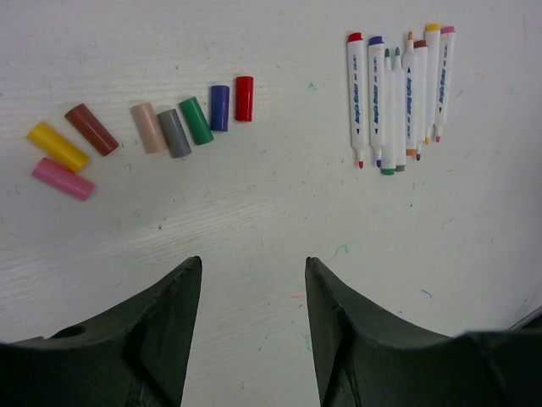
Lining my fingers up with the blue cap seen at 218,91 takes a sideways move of 2.9 cm left.
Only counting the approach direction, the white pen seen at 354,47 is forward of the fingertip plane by 19.5 cm.
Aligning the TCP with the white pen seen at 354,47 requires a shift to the right.
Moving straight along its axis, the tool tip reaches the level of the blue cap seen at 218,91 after 12.4 cm.
